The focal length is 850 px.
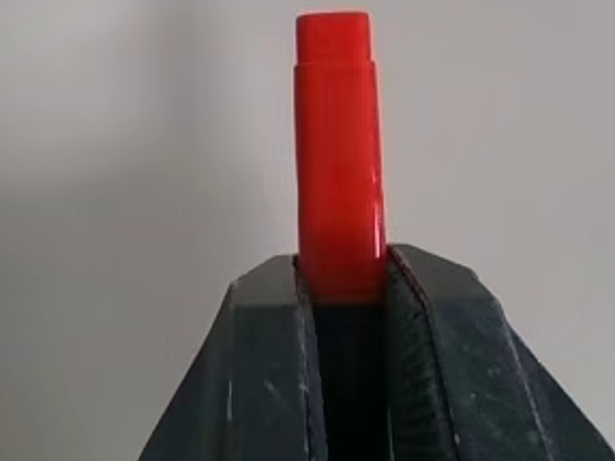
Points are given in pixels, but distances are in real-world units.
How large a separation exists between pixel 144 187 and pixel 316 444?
0.231 feet

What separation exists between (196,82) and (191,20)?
0.01 meters

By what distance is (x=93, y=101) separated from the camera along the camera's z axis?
0.425 feet

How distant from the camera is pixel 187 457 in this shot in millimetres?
67

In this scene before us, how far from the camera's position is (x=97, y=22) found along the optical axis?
13.3cm

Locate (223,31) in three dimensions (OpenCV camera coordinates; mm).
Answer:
(-14, -33, 137)

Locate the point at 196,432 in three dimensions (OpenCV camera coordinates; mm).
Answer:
(-9, 16, 69)

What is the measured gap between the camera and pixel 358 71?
95mm

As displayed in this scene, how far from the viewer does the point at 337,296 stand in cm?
9.0

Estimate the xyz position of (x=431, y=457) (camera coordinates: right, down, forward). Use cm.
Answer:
(1.0, 1.8, 6.7)

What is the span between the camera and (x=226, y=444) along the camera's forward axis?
66 millimetres

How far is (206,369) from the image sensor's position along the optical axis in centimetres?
7.4

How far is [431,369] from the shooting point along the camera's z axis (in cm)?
7.1

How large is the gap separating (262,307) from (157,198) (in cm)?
5.2

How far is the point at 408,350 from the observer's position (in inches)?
3.07
